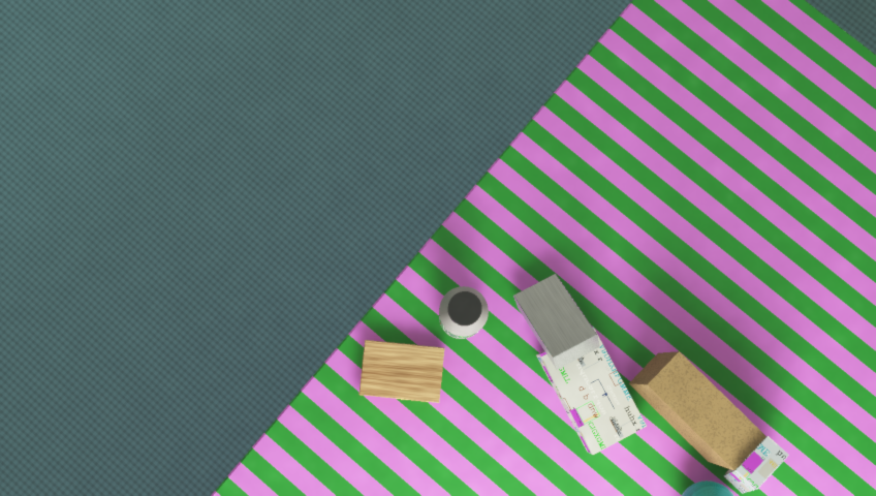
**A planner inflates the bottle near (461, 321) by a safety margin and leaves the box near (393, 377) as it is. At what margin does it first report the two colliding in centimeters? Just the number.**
1.3

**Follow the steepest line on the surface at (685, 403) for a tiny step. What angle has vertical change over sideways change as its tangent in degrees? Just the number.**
0

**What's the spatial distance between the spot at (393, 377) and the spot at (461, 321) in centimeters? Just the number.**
13.5

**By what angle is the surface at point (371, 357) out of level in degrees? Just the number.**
0

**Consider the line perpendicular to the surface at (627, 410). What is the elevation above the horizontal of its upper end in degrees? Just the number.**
90

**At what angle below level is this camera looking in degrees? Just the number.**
82

